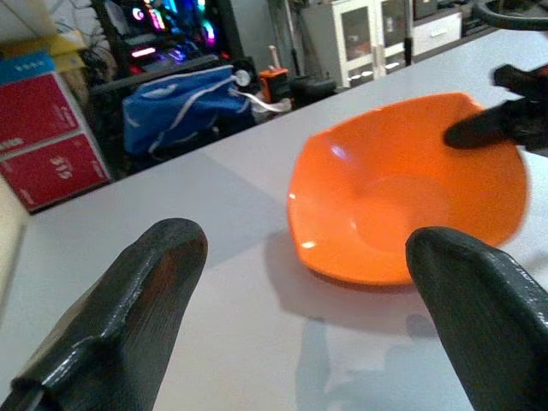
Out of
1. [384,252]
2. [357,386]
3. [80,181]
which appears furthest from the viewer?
[80,181]

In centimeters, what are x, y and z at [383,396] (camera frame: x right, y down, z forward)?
(5.9, 10.7, 19.4)

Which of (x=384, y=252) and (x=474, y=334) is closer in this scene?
(x=474, y=334)

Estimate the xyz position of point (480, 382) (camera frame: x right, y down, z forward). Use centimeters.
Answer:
(4.2, 3.6, 7.2)

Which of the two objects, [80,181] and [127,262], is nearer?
[127,262]

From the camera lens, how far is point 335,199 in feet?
1.138

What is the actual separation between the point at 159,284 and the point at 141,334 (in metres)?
0.010

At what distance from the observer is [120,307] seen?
0.061m

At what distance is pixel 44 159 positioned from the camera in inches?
24.44

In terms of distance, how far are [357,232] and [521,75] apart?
0.552ft

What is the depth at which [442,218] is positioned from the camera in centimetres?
29.4

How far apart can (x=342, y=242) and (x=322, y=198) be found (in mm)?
54

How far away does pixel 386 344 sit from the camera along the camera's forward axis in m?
0.222

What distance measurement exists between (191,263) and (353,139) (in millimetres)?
292

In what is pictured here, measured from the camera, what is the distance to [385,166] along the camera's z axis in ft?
1.148

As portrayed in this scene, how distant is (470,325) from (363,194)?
28.2 centimetres

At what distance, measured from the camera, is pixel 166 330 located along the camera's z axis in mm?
77

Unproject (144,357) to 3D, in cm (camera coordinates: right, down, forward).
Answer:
(-2.6, 2.9, 6.7)

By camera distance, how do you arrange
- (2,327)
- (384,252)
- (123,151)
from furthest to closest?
(123,151), (2,327), (384,252)

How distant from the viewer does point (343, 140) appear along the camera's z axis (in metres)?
0.354

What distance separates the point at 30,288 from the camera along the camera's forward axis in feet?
1.271

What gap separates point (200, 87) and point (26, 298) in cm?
55.2
